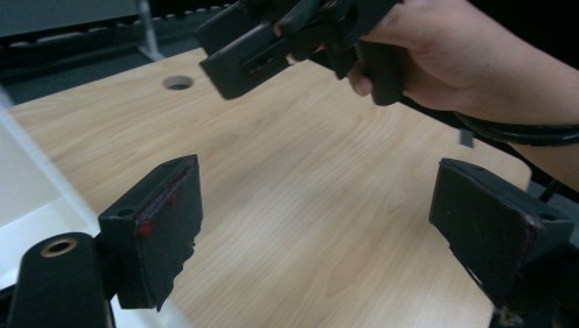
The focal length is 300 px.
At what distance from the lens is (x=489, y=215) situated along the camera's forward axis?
0.074m

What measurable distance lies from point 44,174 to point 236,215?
184mm

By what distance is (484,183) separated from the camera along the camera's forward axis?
0.257 feet

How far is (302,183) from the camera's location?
14.39 inches

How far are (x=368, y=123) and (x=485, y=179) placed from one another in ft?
1.327

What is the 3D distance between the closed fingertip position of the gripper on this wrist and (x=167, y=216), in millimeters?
56

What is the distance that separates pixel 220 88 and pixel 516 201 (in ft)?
0.418

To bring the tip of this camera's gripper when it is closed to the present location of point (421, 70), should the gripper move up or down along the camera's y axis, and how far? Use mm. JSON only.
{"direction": "up", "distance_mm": 73}

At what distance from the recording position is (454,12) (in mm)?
167

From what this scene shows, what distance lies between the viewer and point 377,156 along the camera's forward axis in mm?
418

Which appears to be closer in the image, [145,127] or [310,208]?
[310,208]

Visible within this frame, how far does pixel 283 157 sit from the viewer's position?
0.395 m

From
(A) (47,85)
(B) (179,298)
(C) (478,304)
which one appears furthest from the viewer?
(A) (47,85)

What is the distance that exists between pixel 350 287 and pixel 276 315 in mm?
74

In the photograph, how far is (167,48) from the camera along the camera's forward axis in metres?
1.822

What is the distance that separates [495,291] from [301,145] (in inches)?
13.81

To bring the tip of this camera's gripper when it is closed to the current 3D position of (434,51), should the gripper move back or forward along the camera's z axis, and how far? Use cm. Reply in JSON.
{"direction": "forward", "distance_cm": 6.2}

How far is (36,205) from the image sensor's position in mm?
287

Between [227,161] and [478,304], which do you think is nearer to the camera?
[478,304]

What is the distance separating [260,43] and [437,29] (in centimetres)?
10.3

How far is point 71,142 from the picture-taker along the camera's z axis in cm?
36.9

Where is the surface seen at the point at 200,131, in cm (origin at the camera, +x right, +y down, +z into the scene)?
(-12.5, -4.5, 41.3)

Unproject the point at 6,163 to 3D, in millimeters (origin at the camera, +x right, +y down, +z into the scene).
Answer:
(-241, -1, 250)

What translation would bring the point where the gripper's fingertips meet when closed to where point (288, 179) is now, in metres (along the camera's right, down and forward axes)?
(-0.011, 0.012, 0.254)

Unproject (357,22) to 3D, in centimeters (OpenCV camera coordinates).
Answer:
(3.2, -6.7, 13.9)

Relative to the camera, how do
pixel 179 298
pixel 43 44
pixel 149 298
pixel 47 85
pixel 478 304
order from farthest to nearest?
1. pixel 43 44
2. pixel 47 85
3. pixel 478 304
4. pixel 179 298
5. pixel 149 298

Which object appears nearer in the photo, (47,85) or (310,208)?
(310,208)
